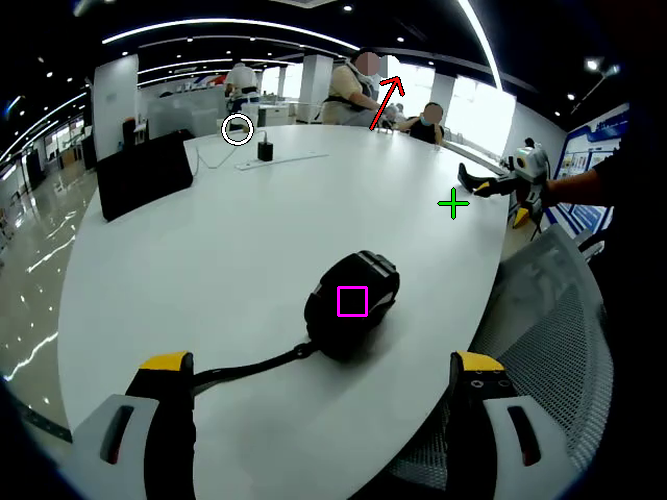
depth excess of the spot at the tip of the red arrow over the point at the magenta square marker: 3982 millimeters
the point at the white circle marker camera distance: 966 millimeters
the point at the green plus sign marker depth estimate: 554 millimeters
